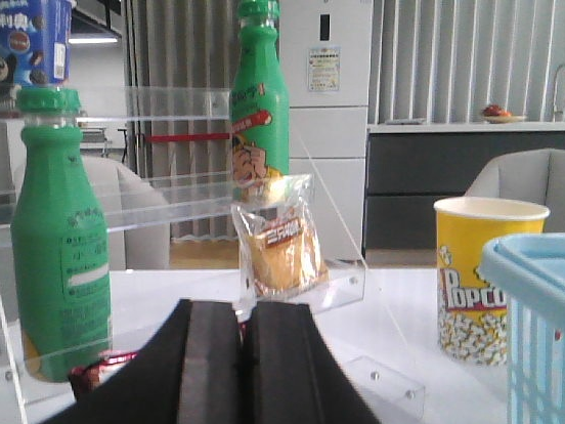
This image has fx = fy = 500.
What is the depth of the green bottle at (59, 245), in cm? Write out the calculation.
Actual size: about 19.5 cm
Endpoints: (50, 88), (67, 374)
Apparent size = sqrt((67 - 50)^2 + (374 - 88)^2) = 287 px
Depth = focal length * actual size / apparent size = 500 * 19.5 / 287 = 34.0 cm
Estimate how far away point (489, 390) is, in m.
0.530
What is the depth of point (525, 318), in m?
0.358
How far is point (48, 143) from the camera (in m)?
0.340
